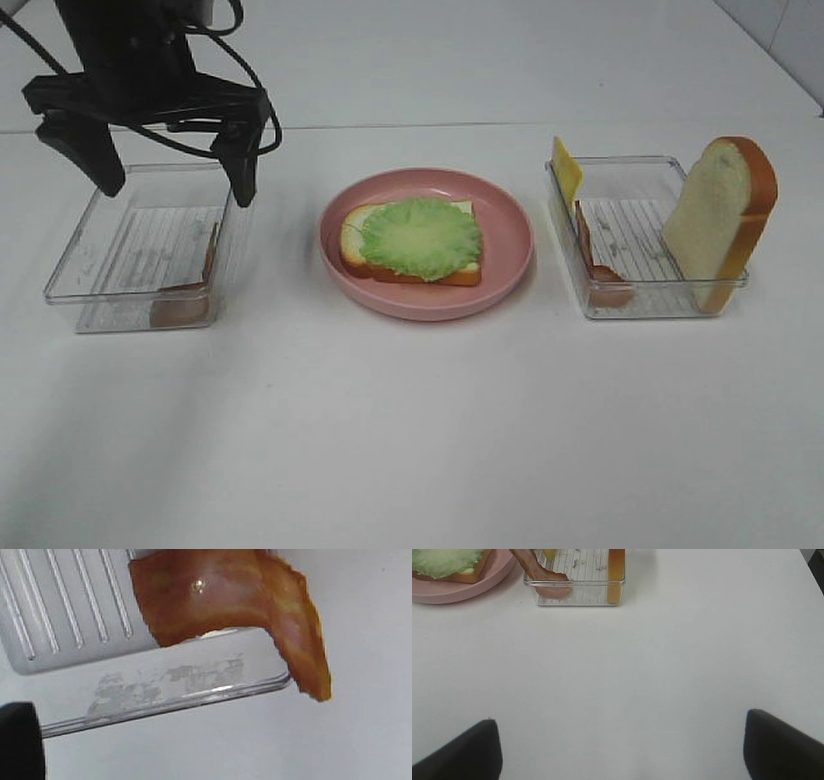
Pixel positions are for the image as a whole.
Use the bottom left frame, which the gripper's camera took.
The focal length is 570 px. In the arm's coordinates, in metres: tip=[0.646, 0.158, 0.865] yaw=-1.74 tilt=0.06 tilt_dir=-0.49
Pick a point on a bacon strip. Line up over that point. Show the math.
Bacon strip: pixel (234, 600)
Spot straight below the gripper: (264, 606)
Error right in the image ≈ -0.011 m
Error up in the image ≈ -0.012 m
Image right, in the arm's axes = (cos(yaw), sin(yaw)) = (cos(-1.74), sin(-1.74)) = (-0.168, -0.986)
Image up, in the arm's axes = (-sin(yaw), cos(yaw)) = (0.986, -0.168)
Move = error right × image right + error up × image up = -0.011 × (-0.168, -0.986) + (-0.012) × (0.986, -0.168) = (-0.010, 0.013) m
Goal = tip + move = (0.646, 0.158) + (-0.010, 0.013) = (0.636, 0.171) m
Distance to move = √((-0.010)² + 0.013²) = 0.016 m
Lined up before moving (within 0.02 m)? 0.016 < 0.02, so yes
